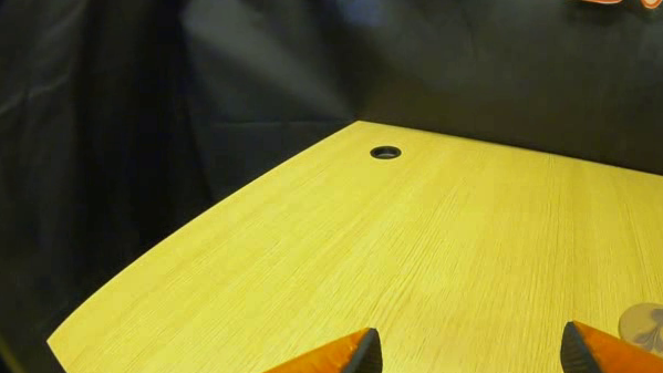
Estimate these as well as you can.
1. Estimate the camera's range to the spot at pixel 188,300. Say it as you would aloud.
thirty-three centimetres
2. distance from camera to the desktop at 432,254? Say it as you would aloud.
thirty-six centimetres
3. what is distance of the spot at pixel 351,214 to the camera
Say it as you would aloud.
forty-four centimetres
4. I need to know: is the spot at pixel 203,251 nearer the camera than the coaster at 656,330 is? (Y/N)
N
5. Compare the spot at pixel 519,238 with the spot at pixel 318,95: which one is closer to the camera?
the spot at pixel 519,238
